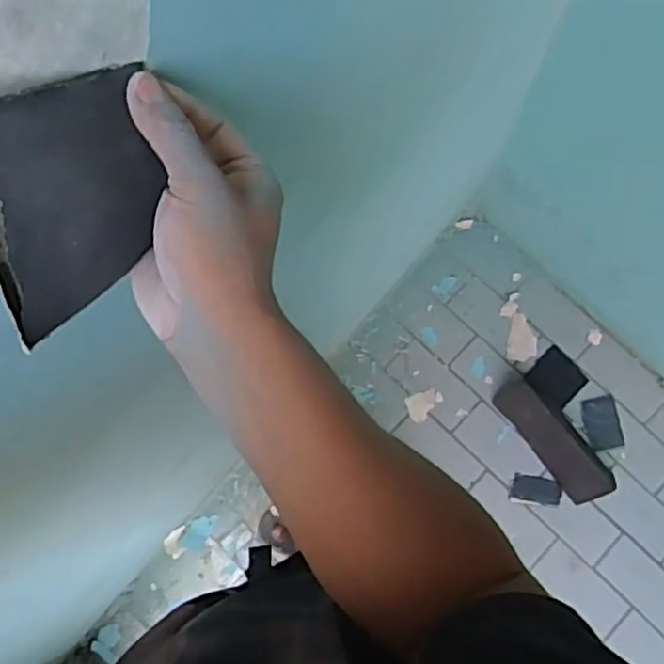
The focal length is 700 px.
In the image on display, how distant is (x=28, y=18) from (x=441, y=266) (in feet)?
4.52

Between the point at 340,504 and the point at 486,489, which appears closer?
the point at 340,504

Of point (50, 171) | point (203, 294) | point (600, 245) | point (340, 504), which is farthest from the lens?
point (600, 245)

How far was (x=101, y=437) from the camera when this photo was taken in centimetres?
70.3

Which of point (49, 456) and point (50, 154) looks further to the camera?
point (49, 456)

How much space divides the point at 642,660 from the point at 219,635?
51.64 inches

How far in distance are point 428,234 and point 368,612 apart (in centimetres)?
113.8

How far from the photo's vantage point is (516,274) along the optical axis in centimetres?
157.4

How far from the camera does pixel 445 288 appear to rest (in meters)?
1.59

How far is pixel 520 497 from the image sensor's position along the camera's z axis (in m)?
1.48

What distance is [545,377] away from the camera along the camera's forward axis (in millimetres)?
1531

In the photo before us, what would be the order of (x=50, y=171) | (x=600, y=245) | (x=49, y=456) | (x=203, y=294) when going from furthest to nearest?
(x=600, y=245) → (x=49, y=456) → (x=203, y=294) → (x=50, y=171)

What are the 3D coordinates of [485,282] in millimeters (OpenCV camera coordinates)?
(348, -112, 1583)

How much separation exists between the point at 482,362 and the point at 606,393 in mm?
274

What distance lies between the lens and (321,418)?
0.37 m

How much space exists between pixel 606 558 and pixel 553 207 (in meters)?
0.74

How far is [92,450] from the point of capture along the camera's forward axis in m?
0.71

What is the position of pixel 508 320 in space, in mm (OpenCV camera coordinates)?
(395, -26, 1564)

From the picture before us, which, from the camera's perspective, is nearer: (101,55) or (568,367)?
(101,55)

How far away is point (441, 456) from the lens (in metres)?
1.51

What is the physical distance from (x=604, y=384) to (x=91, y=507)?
112.8 cm

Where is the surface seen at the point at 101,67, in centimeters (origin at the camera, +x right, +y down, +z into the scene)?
(-10.7, -12.2, 32.3)

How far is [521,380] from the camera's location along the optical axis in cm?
151.3
